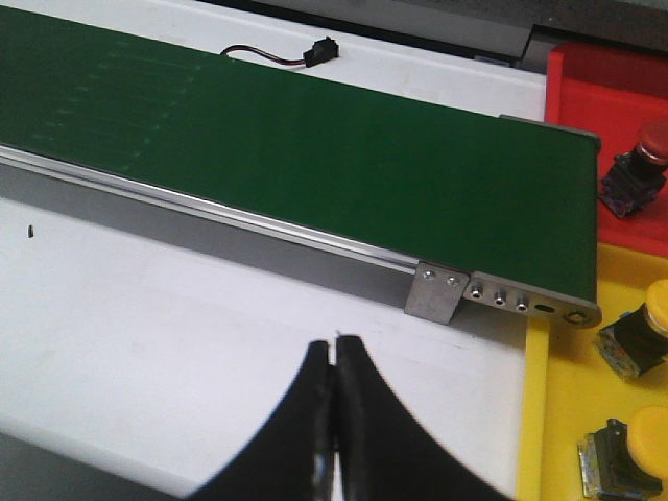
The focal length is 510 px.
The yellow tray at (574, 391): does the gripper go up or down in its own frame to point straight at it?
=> You'd move down.
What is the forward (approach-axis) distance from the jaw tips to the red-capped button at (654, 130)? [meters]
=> Something like 0.30 meters.
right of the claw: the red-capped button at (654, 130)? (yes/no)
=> Yes.
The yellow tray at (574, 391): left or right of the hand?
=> Confirmed: right.
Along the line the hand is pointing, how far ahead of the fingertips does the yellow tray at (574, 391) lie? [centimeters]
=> 20 centimeters or so.
